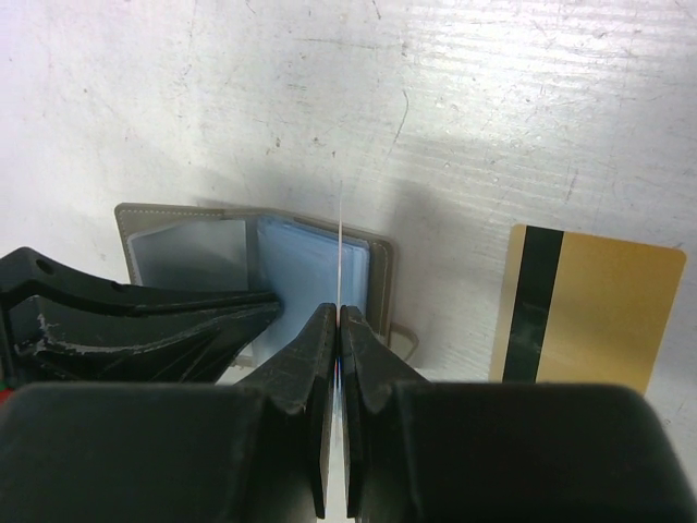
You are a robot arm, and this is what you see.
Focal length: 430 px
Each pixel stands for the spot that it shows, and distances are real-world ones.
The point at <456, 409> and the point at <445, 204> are 15 cm apart.
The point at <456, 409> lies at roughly 3 cm from the camera.
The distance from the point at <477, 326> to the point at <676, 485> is 15 cm.
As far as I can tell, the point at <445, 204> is 17 cm from the camera.
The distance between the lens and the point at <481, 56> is 15 cm.
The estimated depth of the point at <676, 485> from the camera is 3 cm.
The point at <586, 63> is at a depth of 13 cm.
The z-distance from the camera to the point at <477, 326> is 18 cm.
